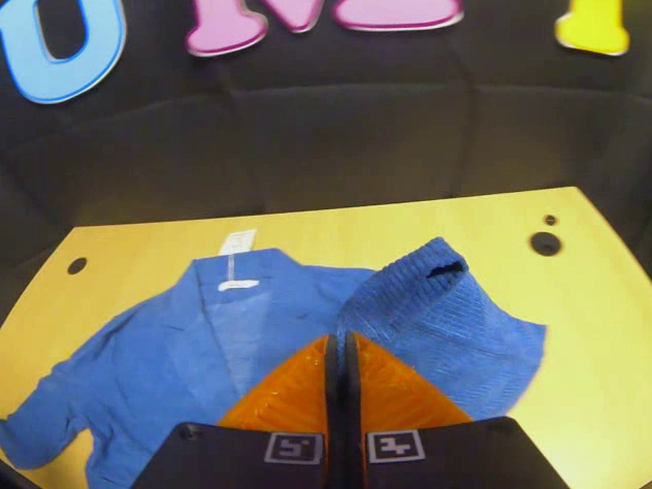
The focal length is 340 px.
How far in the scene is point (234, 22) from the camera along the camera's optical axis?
0.965 ft

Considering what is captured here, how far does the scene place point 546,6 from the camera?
0.237 meters

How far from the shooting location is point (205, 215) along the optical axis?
582mm

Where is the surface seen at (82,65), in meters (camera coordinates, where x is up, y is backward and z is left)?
(0.283, -0.315, 0.368)

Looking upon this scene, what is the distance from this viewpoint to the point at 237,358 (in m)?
0.327

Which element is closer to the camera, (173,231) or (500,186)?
(500,186)

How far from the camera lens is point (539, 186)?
48.9 centimetres

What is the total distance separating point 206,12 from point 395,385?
438mm

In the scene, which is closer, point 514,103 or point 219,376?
point 219,376

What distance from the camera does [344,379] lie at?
10.7 cm

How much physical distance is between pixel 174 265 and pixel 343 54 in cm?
43.4

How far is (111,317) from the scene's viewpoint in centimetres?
41.9

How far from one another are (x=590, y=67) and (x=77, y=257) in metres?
1.002

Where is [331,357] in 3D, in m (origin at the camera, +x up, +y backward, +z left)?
(-0.050, -0.121, -0.002)

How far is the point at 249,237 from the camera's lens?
0.525m

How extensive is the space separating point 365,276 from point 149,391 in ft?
0.972

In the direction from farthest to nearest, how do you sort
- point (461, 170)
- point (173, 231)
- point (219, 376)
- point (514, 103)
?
point (173, 231) → point (461, 170) → point (514, 103) → point (219, 376)

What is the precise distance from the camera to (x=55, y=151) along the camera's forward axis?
44.1cm

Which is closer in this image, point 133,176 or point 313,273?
point 313,273

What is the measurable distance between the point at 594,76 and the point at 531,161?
0.655 ft

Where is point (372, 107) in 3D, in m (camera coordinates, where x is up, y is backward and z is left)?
(0.201, -0.393, -0.061)

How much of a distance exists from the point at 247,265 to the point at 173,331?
0.147 meters

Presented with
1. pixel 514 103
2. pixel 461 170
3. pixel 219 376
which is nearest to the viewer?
pixel 219 376
